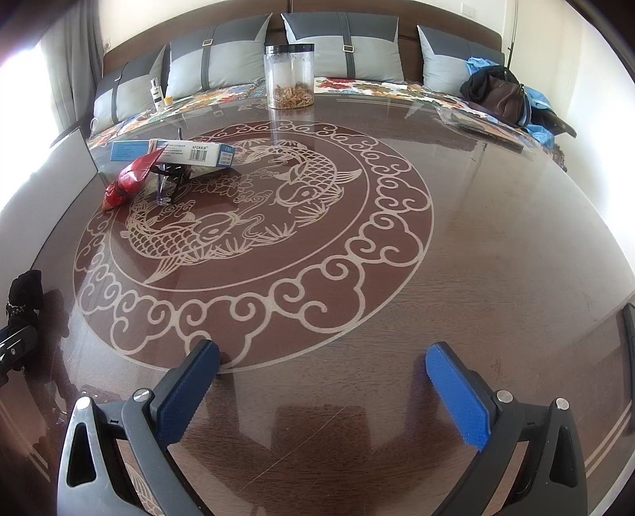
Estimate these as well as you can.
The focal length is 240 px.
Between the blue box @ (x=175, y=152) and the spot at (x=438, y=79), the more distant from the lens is the spot at (x=438, y=79).
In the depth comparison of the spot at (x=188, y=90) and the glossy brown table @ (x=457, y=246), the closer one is the glossy brown table @ (x=457, y=246).
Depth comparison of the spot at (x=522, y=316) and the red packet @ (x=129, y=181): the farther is the red packet @ (x=129, y=181).
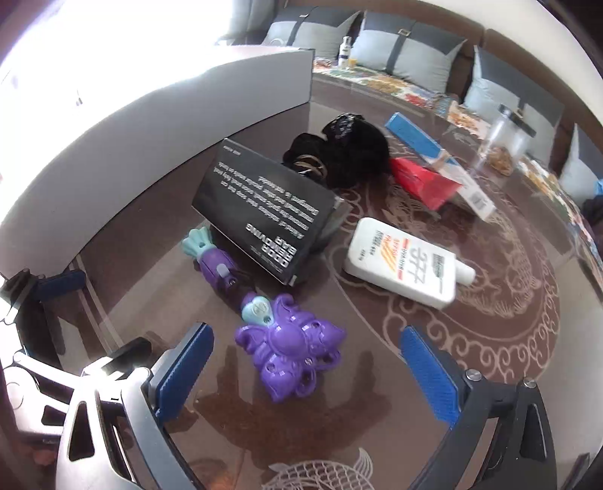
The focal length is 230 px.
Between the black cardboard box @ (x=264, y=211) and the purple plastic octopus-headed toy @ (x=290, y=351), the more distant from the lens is the black cardboard box.
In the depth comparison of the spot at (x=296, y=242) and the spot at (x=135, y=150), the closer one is the spot at (x=296, y=242).
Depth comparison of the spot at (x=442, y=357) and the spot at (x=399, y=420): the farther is the spot at (x=399, y=420).
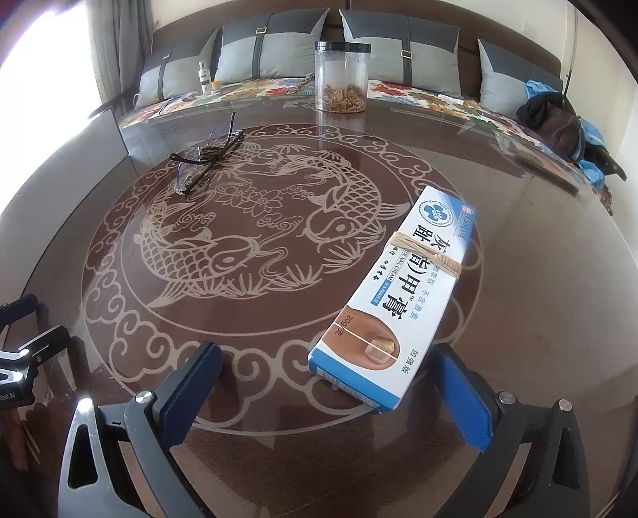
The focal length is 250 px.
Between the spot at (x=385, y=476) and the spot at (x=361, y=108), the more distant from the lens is the spot at (x=361, y=108).
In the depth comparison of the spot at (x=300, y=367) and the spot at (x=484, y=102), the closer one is the spot at (x=300, y=367).
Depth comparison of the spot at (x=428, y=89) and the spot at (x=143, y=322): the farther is the spot at (x=428, y=89).
